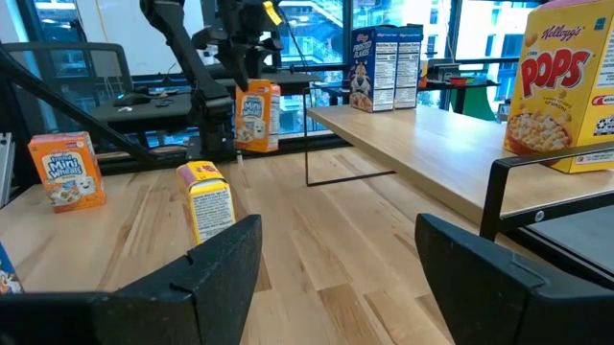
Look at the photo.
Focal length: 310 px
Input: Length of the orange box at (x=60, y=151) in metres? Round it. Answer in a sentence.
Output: I'd put the orange box at (x=60, y=151) at 0.13 meters.
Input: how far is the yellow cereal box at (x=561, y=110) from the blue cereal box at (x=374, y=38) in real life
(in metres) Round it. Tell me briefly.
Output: Approximately 0.27 meters.
